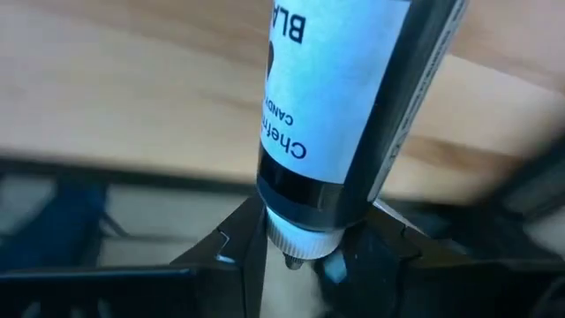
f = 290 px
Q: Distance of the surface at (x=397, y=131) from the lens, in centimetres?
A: Around 6.0 cm.
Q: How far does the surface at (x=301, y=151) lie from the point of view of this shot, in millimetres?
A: Around 62 mm.
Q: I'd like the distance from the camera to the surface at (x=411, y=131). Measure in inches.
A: Around 6.0 in.
